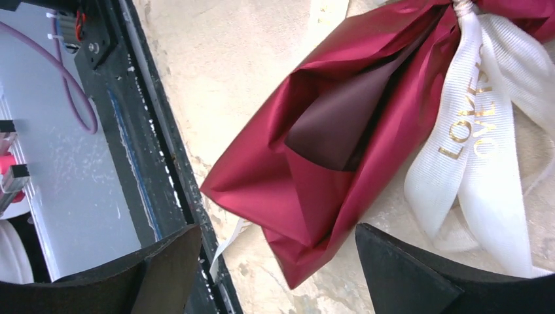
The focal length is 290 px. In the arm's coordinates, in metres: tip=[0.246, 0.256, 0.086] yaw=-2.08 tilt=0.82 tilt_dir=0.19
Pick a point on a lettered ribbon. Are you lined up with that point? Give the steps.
Lettered ribbon: at (502, 68)
Going straight down, the gripper lands at: (295, 220)
Error right in the image: about 0.089 m
Error up in the image: about 0.080 m
Image right, in the arm's axes = (cos(yaw), sin(yaw)) = (cos(-2.08), sin(-2.08)) = (-0.487, -0.873)
Image up, in the arm's axes = (-sin(yaw), cos(yaw)) = (0.873, -0.487)
Move = error right * image right + error up * image up = 0.089 * (-0.487, -0.873) + 0.080 * (0.873, -0.487) = (0.026, -0.117) m
Goal = tip + move = (0.246, 0.256) + (0.026, -0.117) = (0.272, 0.139) m
Length of the move = sqrt(0.026^2 + (-0.117)^2) = 0.120 m
Lined up (within 0.02 m)? 0.120 >= 0.02, so no
